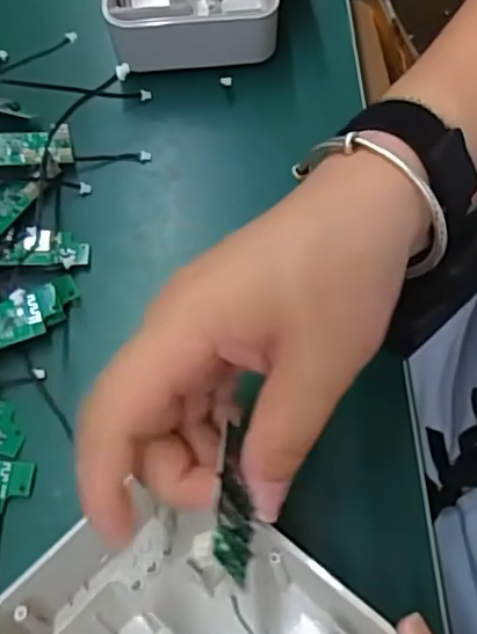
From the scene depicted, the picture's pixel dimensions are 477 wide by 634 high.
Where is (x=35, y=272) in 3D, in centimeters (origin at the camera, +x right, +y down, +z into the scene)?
(-10.3, -2.3, 35.4)

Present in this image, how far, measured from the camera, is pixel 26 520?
32.1cm

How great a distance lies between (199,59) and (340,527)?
26.5cm

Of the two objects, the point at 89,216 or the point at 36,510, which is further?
the point at 89,216

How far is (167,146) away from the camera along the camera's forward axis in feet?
1.272

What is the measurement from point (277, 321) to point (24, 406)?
0.168 metres

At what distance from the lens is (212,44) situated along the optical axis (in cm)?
38.0

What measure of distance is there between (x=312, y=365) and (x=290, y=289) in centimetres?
2.6

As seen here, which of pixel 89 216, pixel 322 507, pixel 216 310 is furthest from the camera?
pixel 89 216

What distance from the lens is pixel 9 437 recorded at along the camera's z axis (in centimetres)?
33.3

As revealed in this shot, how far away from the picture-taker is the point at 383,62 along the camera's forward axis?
93.5cm

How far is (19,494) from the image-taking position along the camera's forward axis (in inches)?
12.73

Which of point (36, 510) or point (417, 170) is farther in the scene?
point (36, 510)

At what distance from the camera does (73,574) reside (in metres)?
0.298

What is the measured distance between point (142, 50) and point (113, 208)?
9.3cm

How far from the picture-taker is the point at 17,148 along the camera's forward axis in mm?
370

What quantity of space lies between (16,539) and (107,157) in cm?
20.1

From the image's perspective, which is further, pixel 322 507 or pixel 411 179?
pixel 322 507

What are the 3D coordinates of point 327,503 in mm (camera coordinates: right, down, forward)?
(41, 83, 315)

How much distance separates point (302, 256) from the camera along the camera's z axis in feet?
0.750

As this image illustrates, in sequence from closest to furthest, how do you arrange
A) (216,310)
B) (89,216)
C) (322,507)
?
(216,310) < (322,507) < (89,216)

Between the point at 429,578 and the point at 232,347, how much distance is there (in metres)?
0.155

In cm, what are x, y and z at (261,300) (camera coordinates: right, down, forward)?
(0.8, -0.6, 22.4)
